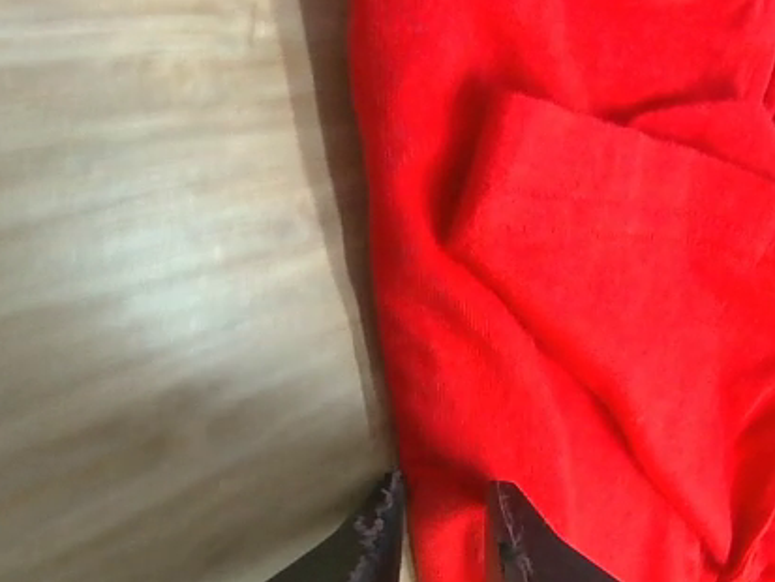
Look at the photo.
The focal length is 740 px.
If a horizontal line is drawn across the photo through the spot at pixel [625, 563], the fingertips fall above it.
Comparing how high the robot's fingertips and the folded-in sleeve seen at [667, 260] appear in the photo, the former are lower.
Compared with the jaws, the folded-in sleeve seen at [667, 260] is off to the right.
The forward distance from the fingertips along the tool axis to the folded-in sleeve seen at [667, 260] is 0.058 meters.
